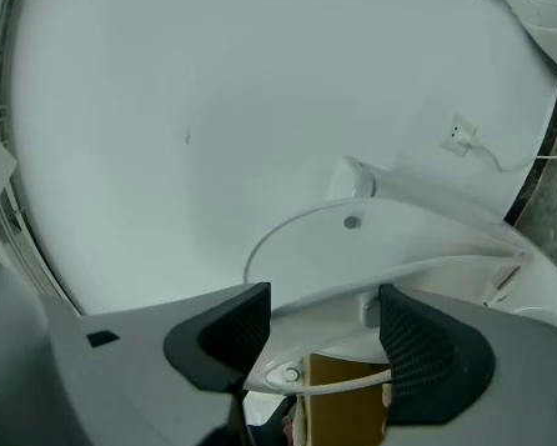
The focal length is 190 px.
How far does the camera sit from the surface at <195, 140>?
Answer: Approx. 0.397 meters.
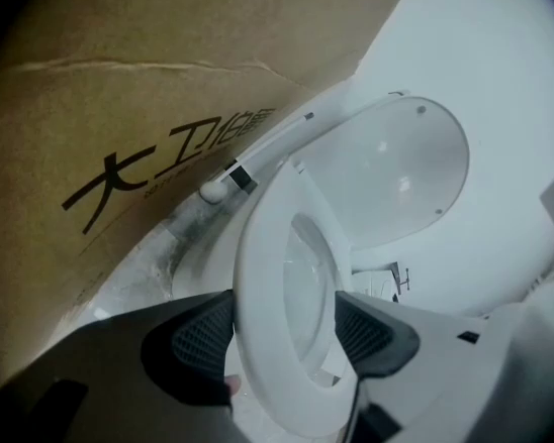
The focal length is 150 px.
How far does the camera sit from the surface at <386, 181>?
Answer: Approx. 0.296 meters.
